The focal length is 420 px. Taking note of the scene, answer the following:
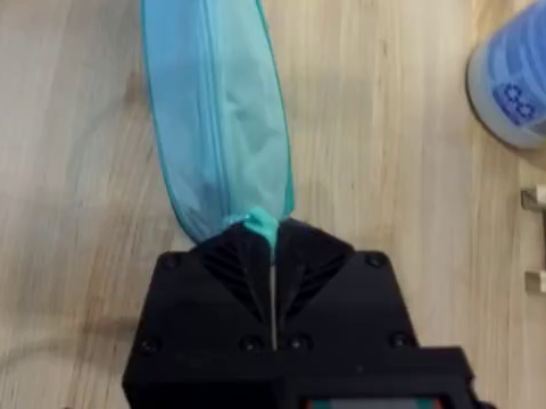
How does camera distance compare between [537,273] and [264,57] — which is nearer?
[264,57]

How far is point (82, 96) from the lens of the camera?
27.4 cm

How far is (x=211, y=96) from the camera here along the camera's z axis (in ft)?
0.673

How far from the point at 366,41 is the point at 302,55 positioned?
0.059 m

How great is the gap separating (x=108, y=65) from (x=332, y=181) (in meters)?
0.177

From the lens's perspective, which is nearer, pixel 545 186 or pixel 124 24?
pixel 124 24

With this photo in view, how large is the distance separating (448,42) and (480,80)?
1.87 inches

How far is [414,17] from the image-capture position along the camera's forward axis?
0.353m

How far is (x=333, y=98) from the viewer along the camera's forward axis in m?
0.321

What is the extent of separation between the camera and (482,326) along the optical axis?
1.044 feet

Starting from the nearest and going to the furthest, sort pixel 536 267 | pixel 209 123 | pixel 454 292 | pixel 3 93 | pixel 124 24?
1. pixel 209 123
2. pixel 3 93
3. pixel 124 24
4. pixel 454 292
5. pixel 536 267

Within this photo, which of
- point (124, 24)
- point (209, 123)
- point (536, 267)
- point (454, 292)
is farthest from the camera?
point (536, 267)

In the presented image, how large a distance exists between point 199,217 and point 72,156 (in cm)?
10.6

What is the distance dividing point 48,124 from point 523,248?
0.367m

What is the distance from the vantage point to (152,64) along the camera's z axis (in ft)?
0.838

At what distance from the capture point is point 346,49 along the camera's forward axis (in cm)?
33.1

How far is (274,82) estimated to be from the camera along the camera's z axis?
24.1 cm

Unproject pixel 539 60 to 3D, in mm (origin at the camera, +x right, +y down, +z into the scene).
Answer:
(182, -98, 284)

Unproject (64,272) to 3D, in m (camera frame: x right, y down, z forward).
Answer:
(-0.128, 0.041, 0.254)

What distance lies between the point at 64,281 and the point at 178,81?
0.458 ft

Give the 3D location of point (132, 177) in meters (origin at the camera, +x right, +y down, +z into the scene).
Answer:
(-0.093, -0.018, 0.273)

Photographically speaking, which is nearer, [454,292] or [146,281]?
[146,281]

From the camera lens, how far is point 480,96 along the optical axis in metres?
0.338
